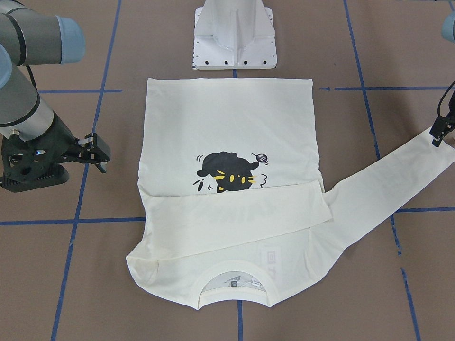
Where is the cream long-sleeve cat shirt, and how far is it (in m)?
(235, 201), 0.841 m
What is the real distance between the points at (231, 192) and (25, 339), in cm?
54.7
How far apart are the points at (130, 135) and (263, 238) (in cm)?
47.0
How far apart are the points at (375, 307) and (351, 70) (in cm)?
71.1
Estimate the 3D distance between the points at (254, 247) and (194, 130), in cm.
37.2
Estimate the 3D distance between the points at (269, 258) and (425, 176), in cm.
48.9
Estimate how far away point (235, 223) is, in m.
0.821
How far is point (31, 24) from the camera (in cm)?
49.3
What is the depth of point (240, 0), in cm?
89.2
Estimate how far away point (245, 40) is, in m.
1.026
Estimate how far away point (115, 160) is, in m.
0.881
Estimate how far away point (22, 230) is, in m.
0.792
